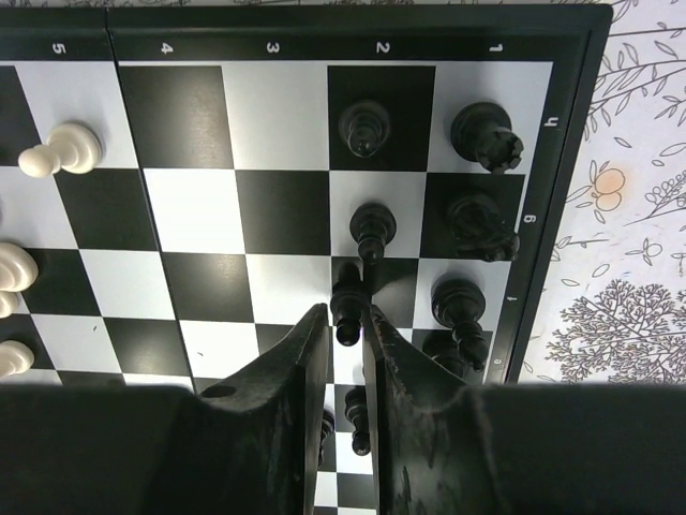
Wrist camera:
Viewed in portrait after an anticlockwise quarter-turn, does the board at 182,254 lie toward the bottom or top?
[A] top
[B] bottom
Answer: [B] bottom
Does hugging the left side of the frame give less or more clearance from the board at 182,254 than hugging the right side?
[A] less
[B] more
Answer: [A] less
